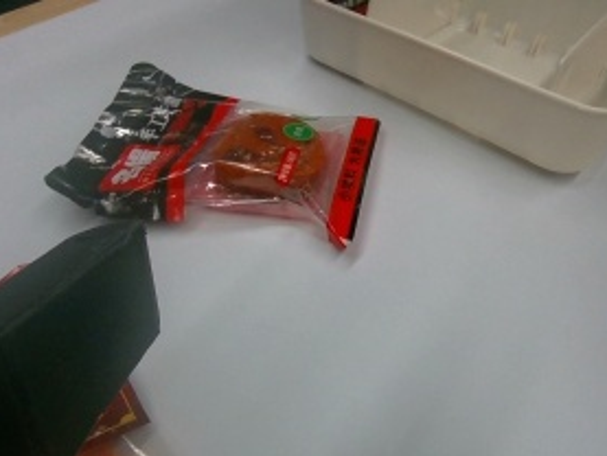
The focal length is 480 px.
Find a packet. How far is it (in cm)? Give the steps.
Pixel: (182, 147)
Opposite edges: (93, 131), (360, 195)
Apparent size = √((360 - 93)² + (195 - 131)²) = 275 px
Real size ≈ 15.2 cm
Depth = focal length × real size / apparent size = 480 × 15.2 / 275 = 26.5 cm
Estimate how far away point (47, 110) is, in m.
0.29
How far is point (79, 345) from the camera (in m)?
0.07
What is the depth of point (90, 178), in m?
0.24
